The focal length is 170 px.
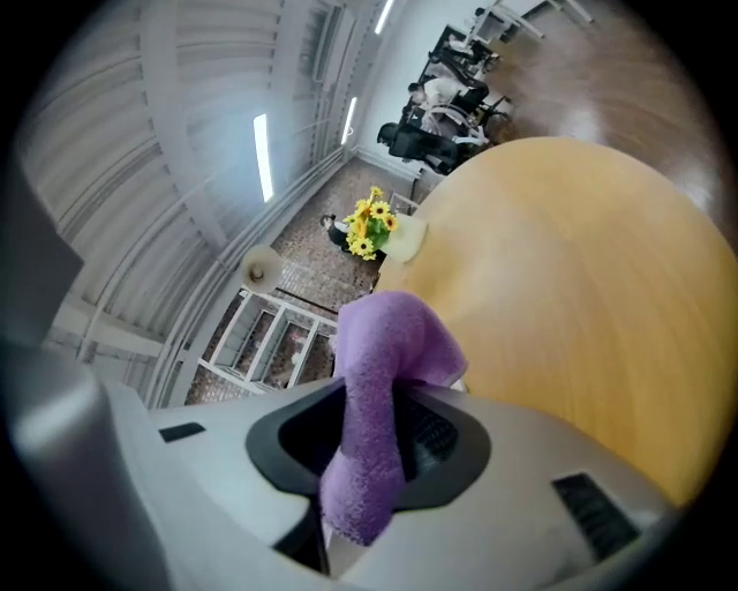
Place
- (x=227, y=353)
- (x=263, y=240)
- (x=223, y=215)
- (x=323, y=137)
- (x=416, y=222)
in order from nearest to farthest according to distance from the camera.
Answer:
(x=416, y=222) → (x=227, y=353) → (x=223, y=215) → (x=263, y=240) → (x=323, y=137)

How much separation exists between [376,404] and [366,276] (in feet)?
9.806

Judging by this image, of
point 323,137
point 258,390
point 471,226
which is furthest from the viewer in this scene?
point 323,137

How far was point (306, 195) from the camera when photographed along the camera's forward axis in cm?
340.4

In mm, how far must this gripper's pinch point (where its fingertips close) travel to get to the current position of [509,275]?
160

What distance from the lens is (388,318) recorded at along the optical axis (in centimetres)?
9.8

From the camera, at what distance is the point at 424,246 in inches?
14.29

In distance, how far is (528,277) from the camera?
119 millimetres

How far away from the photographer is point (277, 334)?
221.0cm

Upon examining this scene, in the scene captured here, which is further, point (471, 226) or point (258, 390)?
point (258, 390)

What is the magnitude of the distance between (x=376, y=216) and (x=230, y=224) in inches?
127.61

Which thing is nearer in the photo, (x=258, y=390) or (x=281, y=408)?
(x=281, y=408)

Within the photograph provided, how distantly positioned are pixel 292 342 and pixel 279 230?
1.994 m

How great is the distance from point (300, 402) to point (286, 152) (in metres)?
4.089

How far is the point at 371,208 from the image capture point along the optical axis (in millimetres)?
316

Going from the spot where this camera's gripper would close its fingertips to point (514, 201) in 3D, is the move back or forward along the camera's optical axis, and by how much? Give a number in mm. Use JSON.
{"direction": "forward", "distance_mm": 47}

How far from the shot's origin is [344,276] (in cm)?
292.4

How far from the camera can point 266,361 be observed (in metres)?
2.029

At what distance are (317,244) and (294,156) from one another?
213.1 centimetres

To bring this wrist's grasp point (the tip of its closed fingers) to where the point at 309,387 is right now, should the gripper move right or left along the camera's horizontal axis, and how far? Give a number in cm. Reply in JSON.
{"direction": "left", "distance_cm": 2.4}

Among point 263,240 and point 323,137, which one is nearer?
point 263,240

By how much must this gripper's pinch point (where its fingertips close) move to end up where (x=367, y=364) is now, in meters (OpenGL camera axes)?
(0.006, 0.013, 0.018)

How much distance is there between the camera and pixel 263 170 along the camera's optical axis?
5.807 feet

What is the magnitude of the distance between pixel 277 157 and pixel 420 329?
150.71 inches

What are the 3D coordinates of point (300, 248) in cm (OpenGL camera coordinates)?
(-120.3, 70.7, -287.5)

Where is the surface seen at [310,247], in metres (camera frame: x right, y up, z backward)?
(-1.038, 0.738, -2.948)

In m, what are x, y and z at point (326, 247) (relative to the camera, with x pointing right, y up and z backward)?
(-0.768, 0.755, -3.051)
